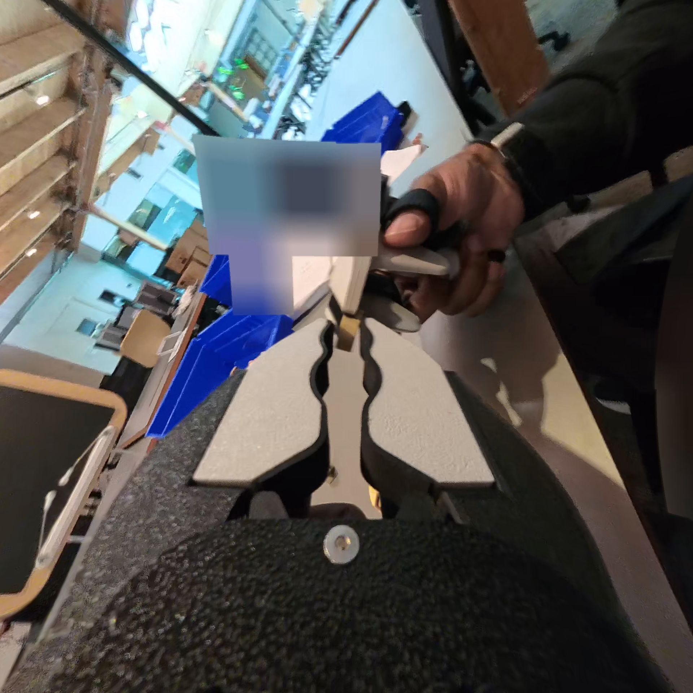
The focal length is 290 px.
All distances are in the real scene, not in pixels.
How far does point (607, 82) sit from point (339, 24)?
4.92 m

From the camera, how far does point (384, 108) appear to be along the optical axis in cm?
68.0

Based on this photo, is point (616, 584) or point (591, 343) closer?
point (616, 584)

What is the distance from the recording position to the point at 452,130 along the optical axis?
50.6 centimetres

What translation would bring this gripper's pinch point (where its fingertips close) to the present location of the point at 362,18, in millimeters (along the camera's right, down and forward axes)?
(136, -2811, 2357)

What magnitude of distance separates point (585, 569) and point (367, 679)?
41 millimetres

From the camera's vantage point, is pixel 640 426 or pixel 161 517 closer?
pixel 161 517

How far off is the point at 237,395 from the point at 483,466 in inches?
2.62

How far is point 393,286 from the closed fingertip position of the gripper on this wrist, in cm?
7.8

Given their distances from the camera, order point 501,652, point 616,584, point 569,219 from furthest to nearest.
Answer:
point 569,219 > point 616,584 > point 501,652

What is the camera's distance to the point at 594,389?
0.707 ft

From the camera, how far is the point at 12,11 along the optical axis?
3194mm

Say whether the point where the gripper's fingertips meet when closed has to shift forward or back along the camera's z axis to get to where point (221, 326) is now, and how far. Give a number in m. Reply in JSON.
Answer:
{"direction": "forward", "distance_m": 0.397}

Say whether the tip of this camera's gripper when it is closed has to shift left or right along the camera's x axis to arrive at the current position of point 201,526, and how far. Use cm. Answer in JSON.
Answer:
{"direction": "left", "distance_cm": 2.6}

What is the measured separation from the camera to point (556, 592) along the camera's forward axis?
0.04 meters

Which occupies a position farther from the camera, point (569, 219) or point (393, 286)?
point (569, 219)

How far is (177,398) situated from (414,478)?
636 millimetres

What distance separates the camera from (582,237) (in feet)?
1.20

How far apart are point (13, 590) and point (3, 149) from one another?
622.5 cm

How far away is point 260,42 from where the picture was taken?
4.56m

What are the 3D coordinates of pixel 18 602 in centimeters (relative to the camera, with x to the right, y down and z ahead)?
(-47.9, 37.4, 42.5)

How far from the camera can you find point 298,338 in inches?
4.33

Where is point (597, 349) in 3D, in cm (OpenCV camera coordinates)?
(20.2, 0.2, 23.4)

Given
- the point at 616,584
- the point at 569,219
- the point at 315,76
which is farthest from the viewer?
the point at 315,76

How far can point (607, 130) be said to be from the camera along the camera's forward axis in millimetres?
196

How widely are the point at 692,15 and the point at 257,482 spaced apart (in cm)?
34.8

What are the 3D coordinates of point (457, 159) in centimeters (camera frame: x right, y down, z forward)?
(7.6, -12.8, 19.9)
